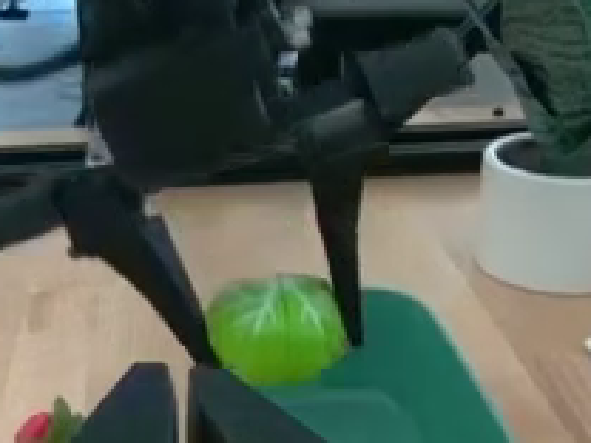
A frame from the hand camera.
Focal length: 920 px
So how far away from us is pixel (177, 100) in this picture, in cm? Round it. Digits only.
27

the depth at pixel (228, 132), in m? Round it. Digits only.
0.28

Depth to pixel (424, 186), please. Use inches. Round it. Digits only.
30

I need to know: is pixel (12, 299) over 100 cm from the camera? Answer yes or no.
no

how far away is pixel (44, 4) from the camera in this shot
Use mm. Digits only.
1214

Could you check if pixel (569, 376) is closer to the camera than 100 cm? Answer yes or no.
yes

